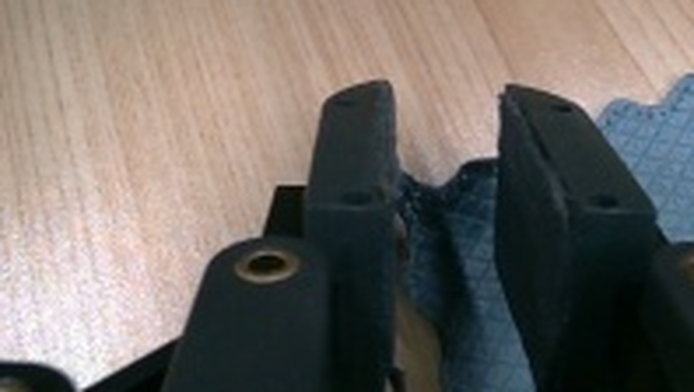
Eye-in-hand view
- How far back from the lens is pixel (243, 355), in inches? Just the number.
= 2.4
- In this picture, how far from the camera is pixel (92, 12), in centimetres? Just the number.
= 12.9
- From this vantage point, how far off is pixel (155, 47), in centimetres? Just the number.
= 12.6
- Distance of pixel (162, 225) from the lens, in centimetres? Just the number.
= 11.4
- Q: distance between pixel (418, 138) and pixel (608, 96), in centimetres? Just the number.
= 3.3
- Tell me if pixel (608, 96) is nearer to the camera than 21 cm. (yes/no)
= yes
